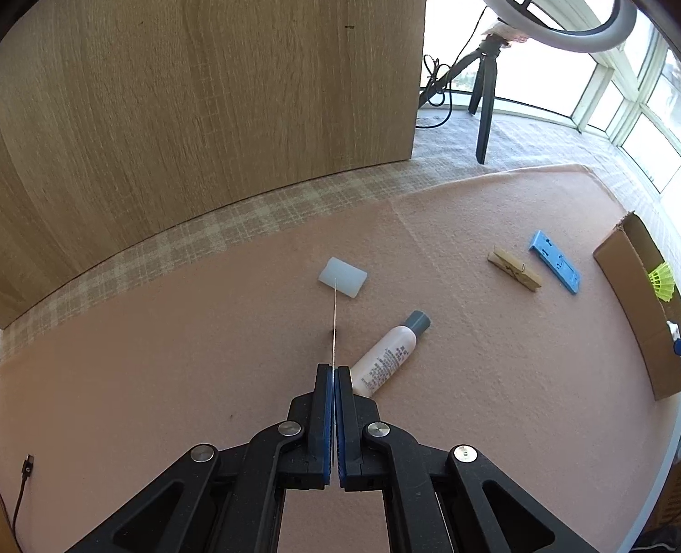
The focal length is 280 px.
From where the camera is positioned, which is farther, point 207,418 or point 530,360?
point 530,360

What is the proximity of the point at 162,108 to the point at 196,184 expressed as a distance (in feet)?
0.242

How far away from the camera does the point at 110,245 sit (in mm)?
186

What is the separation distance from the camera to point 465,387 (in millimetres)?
171

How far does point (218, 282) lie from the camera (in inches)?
7.71

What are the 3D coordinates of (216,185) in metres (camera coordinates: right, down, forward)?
(-0.104, -0.079, 0.213)

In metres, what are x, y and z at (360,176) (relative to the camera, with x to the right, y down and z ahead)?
(0.020, -0.102, 0.272)

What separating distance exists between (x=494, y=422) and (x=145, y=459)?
244 mm

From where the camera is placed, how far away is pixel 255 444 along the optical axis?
2.53 inches

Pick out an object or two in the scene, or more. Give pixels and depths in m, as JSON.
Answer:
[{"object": "blue stand", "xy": [555, 267], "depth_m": 0.233}, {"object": "clothespin", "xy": [513, 274], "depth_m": 0.223}, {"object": "small bottle", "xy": [387, 354], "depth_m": 0.161}, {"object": "white cap", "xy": [343, 283], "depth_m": 0.193}]

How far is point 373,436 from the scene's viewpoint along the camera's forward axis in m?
0.069

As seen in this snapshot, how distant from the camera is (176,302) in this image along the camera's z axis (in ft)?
0.604

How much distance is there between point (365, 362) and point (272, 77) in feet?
0.702

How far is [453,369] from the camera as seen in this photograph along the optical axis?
0.177 m

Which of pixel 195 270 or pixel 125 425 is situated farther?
pixel 195 270

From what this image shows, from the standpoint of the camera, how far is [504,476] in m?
0.049

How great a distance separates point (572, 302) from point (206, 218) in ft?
1.222

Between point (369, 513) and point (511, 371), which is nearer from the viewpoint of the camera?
point (369, 513)
